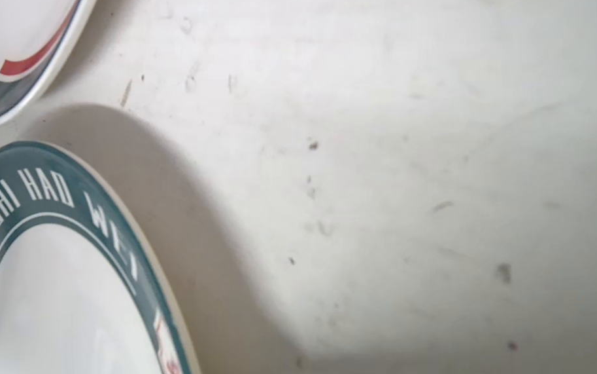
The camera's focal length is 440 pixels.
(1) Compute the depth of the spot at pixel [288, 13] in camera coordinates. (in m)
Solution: approx. 0.093 metres
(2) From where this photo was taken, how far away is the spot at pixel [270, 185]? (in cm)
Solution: approx. 9.5 centimetres
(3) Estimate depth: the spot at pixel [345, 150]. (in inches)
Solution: approx. 3.4 inches
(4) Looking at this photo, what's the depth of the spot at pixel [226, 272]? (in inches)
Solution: approx. 4.0 inches
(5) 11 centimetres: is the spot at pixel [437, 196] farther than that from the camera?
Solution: no
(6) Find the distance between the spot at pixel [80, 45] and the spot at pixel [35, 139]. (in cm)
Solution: approx. 4.5 centimetres
